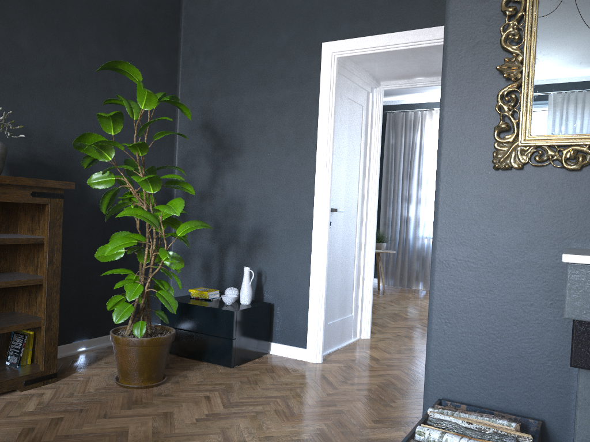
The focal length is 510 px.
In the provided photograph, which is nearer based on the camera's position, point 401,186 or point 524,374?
point 524,374

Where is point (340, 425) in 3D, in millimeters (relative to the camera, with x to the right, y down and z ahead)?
(229, 984, 2557)

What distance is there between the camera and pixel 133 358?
2.90 meters

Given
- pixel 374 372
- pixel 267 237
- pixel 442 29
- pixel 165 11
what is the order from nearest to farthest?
pixel 442 29 < pixel 374 372 < pixel 267 237 < pixel 165 11

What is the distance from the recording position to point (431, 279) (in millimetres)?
2132

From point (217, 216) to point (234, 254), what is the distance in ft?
1.14

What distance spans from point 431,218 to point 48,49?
5.91 m

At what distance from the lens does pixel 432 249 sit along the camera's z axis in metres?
2.13

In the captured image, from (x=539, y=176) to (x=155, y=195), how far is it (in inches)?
119

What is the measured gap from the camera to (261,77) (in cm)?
391

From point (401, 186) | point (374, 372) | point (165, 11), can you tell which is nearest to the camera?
point (374, 372)

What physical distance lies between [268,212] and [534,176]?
2.23 metres

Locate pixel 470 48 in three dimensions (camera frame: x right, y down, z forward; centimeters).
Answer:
(71, -73, 206)

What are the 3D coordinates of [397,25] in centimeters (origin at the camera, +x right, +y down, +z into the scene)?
(68, -135, 338)

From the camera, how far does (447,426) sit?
1.77m

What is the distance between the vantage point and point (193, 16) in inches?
167

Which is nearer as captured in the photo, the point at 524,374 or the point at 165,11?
the point at 524,374

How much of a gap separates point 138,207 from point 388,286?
555cm

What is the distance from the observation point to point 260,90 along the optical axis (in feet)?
12.9

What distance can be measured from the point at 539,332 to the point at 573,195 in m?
0.53

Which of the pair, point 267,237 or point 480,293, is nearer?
point 480,293

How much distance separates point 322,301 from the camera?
364 centimetres

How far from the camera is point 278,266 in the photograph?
3834 millimetres
